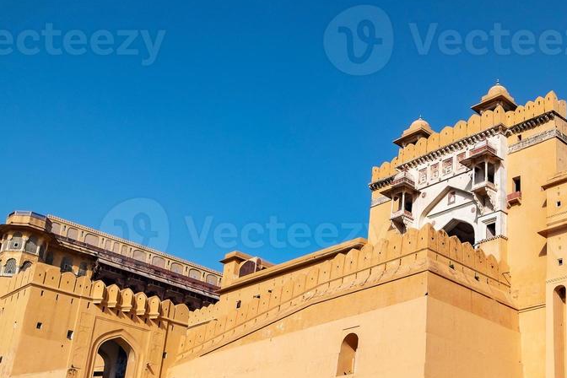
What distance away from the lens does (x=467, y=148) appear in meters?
35.1

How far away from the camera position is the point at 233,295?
41.6m

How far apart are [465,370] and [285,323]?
7582mm

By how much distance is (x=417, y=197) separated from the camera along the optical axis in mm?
36631

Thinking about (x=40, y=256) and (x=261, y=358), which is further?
(x=40, y=256)

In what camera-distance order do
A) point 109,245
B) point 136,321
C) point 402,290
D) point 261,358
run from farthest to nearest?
point 109,245, point 136,321, point 261,358, point 402,290

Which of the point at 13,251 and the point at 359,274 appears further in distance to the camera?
the point at 13,251

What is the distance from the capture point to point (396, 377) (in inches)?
930

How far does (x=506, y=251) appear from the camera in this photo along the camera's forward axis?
101 ft

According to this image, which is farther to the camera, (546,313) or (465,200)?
(465,200)

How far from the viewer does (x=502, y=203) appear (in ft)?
105

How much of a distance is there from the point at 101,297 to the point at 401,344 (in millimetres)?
15997

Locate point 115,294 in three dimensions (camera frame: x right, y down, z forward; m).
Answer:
(-7.08, 4.56, 35.89)

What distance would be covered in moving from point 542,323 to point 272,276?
15.0m

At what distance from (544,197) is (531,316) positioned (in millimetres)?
5138

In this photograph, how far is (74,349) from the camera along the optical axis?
1348 inches

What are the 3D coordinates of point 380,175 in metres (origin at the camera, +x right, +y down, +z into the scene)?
(4.77, -0.64, 39.33)

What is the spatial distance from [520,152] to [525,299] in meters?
6.89

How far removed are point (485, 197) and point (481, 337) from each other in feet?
25.8

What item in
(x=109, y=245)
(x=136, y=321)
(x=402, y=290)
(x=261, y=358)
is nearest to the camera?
(x=402, y=290)

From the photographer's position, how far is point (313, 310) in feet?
93.9

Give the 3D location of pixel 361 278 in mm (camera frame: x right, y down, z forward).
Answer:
(2676, 3055, 27524)

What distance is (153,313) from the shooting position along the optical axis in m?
36.8
